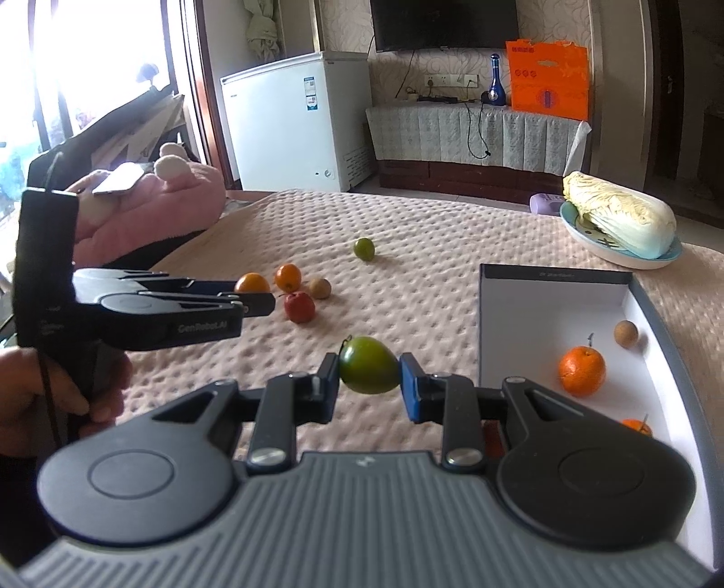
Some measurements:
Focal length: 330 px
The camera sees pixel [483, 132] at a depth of 1.5 meters.
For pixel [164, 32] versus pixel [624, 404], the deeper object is pixel [164, 32].
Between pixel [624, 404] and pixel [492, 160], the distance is 1.6 meters.
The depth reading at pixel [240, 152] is 2.0 meters.
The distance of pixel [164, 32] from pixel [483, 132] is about 2.2 meters.
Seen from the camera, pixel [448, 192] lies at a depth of 1.8 meters.
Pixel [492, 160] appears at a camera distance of 1.6 meters.
